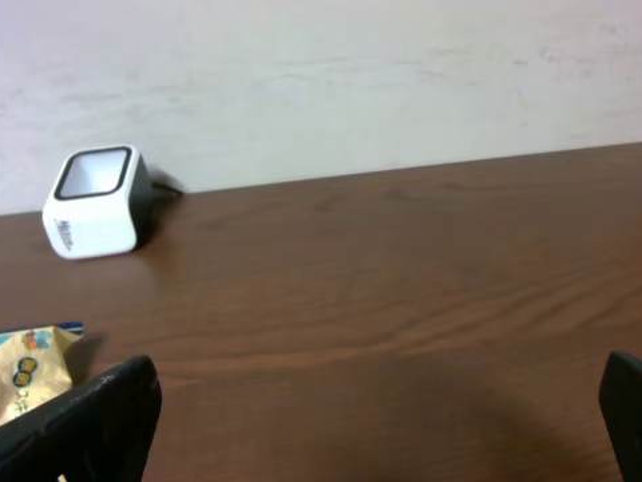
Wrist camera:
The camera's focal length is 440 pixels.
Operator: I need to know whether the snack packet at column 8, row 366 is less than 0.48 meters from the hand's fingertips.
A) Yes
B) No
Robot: A) Yes
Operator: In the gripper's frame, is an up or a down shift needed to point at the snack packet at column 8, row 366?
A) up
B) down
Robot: B) down
